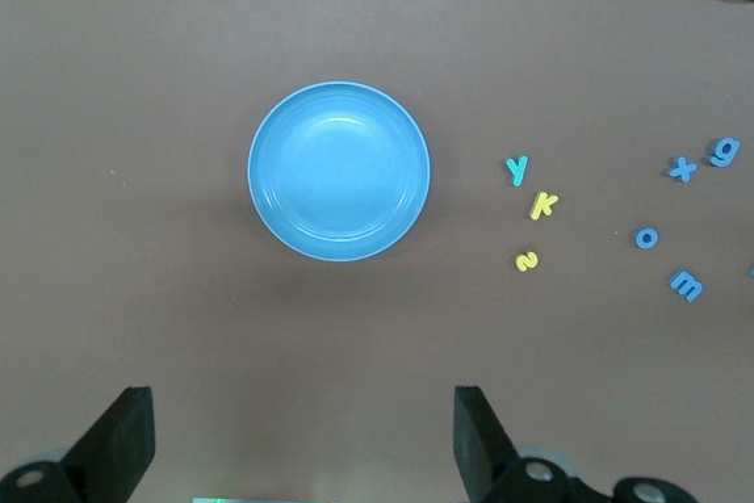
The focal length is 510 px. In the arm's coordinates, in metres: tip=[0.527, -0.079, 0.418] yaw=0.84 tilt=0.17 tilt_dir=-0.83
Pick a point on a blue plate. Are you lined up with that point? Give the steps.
Blue plate: pixel (340, 172)
Spot straight below the gripper: (334, 166)
Offset right in the image ~ 0.008 m
Offset up in the image ~ -0.008 m
Image right, in the arm's axes = (cos(yaw), sin(yaw)) = (cos(0.84), sin(0.84)) = (0.667, 0.745)
Image up, in the arm's axes = (-sin(yaw), cos(yaw)) = (-0.745, 0.667)
Move = offset right * image right + offset up * image up = 0.008 * (0.667, 0.745) + (-0.008) * (-0.745, 0.667) = (0.011, 0.001) m
Target = tip + move = (0.527, -0.079) + (0.011, 0.001) = (0.538, -0.078) m
Distance to move = sqrt(0.011**2 + 0.001**2) = 0.011 m
Lined up (within 0.02 m)? 0.011 < 0.02, so yes
